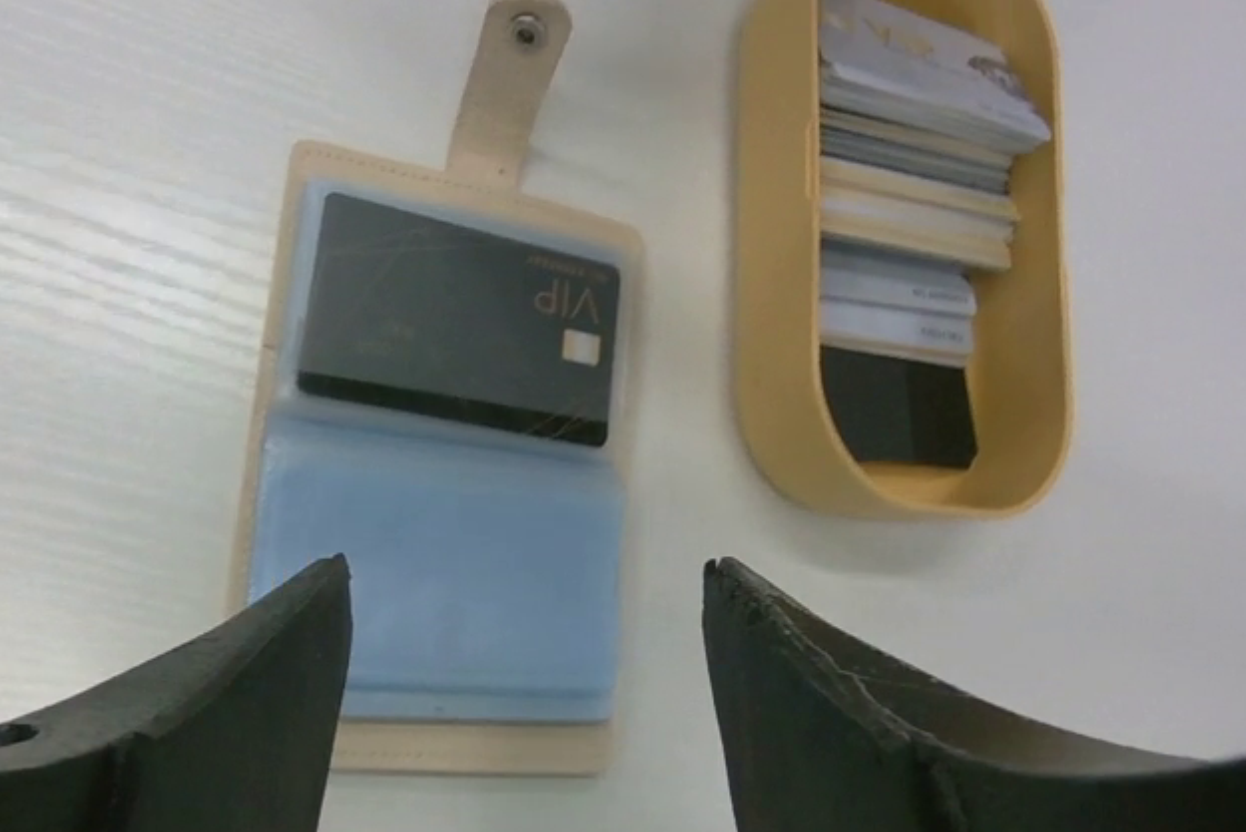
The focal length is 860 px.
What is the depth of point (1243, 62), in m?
0.395
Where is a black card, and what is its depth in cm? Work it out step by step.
Location: (459, 322)
Edges: (312, 291), (613, 347)
Size in the image = sqrt((613 - 312)**2 + (347 - 291)**2) = 306 px
Actual size ~ 8.4 cm
Depth = focal length * actual size / size in the image = 860 * 8.4 / 306 = 23.6 cm
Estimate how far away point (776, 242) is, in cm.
24.7
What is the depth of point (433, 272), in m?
0.229
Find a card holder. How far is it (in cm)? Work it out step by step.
Location: (441, 417)
Edges: (415, 770), (455, 125)
Size in the image = sqrt((455 - 415)**2 + (770 - 125)**2) = 646 px
Actual size ~ 17.4 cm
Depth = focal length * actual size / size in the image = 860 * 17.4 / 646 = 23.2 cm
